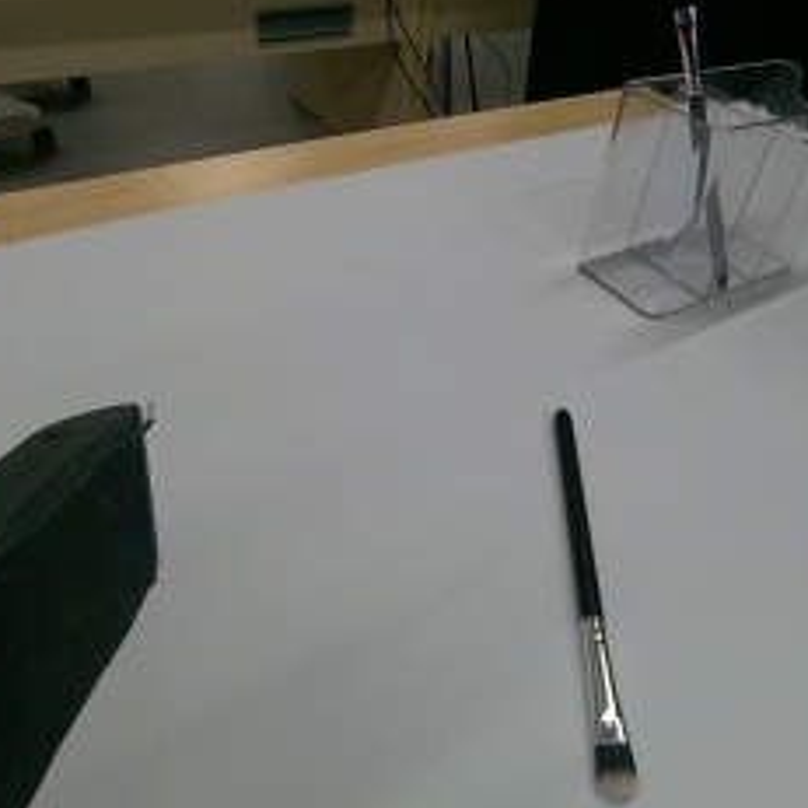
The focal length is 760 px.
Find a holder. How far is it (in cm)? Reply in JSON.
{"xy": [725, 162], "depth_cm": 33.7}
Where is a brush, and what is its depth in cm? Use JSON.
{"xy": [617, 774], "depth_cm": 20.8}
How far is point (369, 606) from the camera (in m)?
0.244
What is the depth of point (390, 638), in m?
0.236
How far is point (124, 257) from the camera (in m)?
0.381
